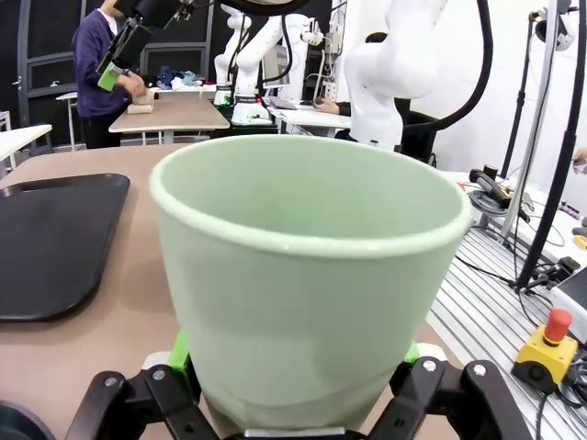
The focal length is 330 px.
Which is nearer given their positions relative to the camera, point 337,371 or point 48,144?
point 337,371

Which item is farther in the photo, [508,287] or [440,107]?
[440,107]

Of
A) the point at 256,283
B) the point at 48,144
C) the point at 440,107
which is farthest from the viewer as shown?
the point at 48,144

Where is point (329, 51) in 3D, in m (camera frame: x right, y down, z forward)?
(0.524, -2.463, 4.436)

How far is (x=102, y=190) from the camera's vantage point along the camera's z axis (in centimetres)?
45.2

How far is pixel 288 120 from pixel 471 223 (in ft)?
3.935

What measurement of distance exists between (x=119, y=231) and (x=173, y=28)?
4.475 meters

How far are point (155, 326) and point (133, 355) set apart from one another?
33 mm

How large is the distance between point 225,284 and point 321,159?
0.251 ft

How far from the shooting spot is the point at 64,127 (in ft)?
11.964

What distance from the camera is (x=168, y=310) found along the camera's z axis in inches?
10.02

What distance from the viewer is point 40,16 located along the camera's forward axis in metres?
2.790

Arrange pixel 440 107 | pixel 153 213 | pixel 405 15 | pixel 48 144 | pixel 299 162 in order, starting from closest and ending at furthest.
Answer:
pixel 299 162 < pixel 153 213 < pixel 405 15 < pixel 440 107 < pixel 48 144

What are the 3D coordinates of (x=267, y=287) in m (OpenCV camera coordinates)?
(-0.005, 0.012, 0.059)

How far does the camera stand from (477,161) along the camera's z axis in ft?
7.900

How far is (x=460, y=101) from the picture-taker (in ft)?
8.311

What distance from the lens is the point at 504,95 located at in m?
2.064

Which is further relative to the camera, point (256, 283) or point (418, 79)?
point (418, 79)

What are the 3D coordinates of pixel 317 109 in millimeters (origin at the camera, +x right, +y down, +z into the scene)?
(164, -759, 2205)

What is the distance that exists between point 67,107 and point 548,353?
493.8 centimetres

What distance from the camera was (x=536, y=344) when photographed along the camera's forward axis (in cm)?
34.2

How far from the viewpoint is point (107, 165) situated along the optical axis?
0.571 metres

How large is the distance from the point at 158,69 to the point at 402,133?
4.221 meters
